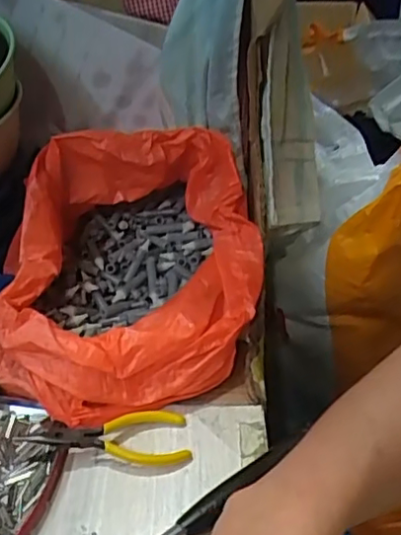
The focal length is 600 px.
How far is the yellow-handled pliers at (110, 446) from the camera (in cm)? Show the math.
Edge pixels: (14, 437), (192, 457)
True span across the line of sight ≈ 13.4 cm
Span in the image = √((192 − 14)² + (457 − 437)²) = 179 px
Distance from the camera = focal length × true span ÷ span in the image = 600 × 13.4 ÷ 179 = 44.9 cm
